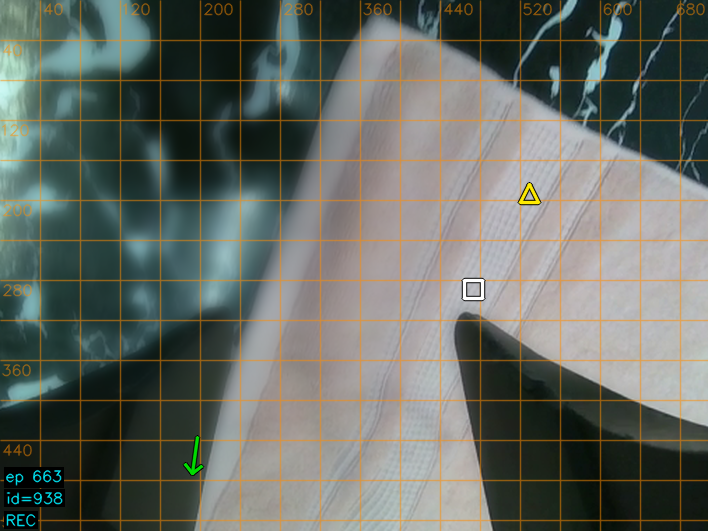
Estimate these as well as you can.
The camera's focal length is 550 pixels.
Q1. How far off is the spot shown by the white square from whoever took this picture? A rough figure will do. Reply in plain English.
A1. About 25 centimeters from the camera.

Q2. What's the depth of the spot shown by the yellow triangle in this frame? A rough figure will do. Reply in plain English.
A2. Roughly 24 centimeters.

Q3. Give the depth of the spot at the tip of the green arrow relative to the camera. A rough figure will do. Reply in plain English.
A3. 12 centimeters or so.

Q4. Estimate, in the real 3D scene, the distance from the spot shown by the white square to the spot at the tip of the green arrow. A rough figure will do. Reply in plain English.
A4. roughly 16 centimeters

